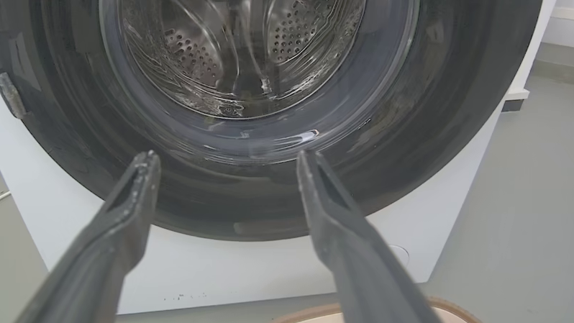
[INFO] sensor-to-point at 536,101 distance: 1313 millimeters
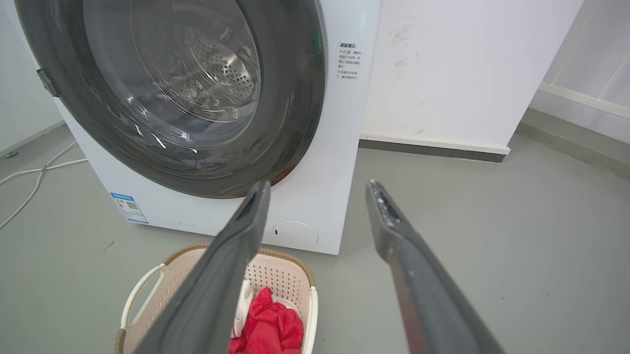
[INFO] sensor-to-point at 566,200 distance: 859 millimeters
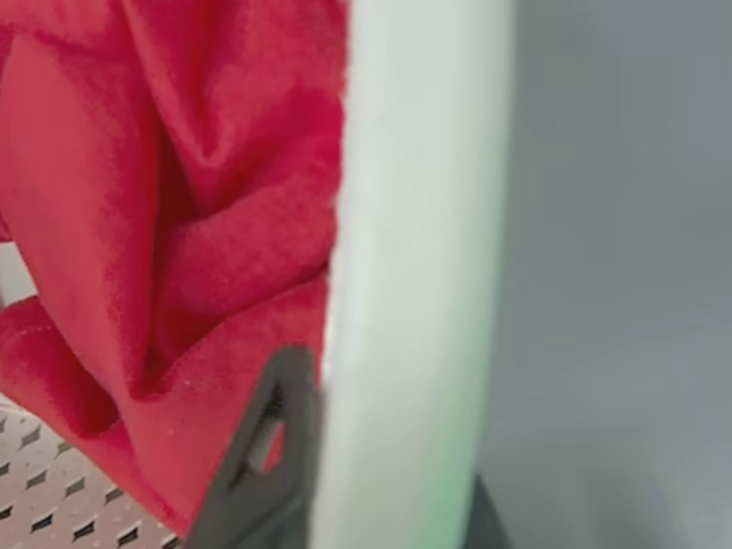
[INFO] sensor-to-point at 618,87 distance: 423 millimeters
